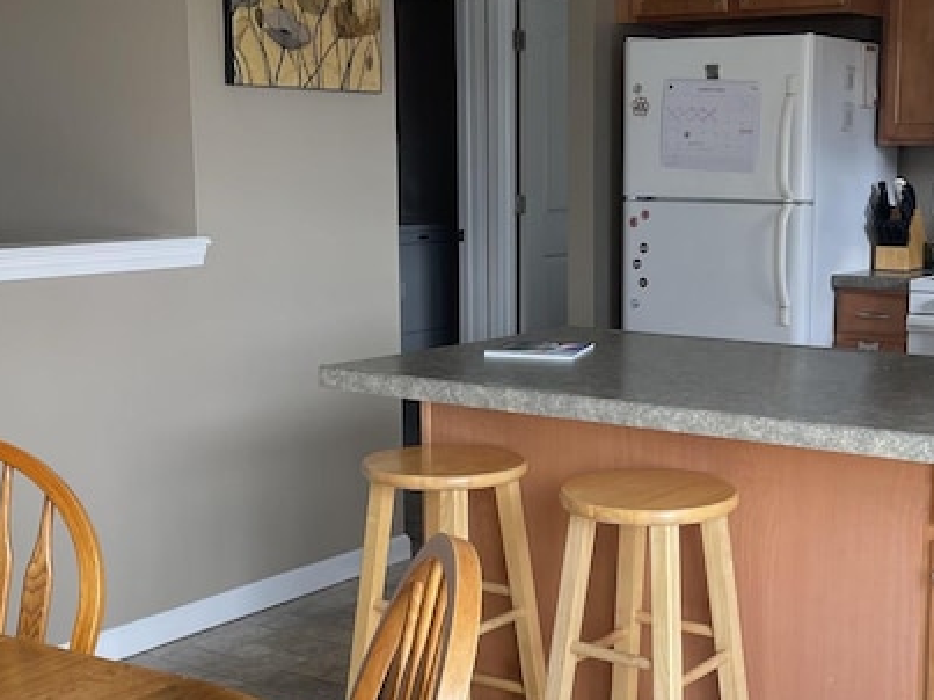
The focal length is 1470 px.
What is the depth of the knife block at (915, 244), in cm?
519.5
